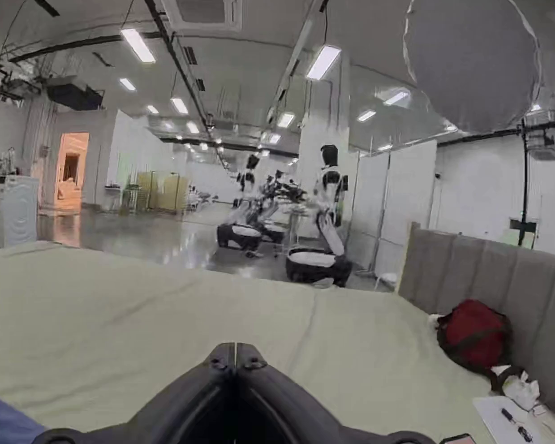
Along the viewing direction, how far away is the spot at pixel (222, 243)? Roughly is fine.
3.9m.
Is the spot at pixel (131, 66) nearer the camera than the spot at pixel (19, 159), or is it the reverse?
The spot at pixel (19, 159).
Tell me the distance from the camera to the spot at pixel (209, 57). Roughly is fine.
6.3m.
